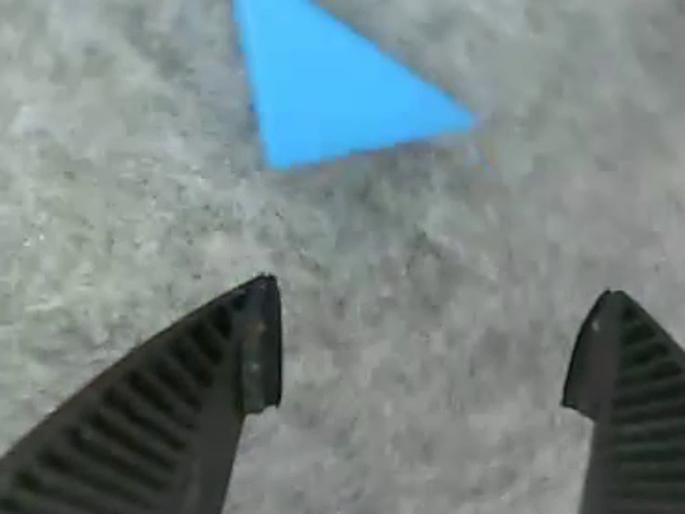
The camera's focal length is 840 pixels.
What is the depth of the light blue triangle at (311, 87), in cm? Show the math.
Actual size ≈ 2.3 cm
Edges: (265, 153), (352, 30)
Size in the image = √((352 - 265)² + (153 - 30)²) = 151 px
Depth = focal length · actual size / size in the image = 840 · 2.3 / 151 = 12.8 cm
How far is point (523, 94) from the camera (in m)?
0.147
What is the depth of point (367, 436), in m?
0.160
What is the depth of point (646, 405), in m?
0.100
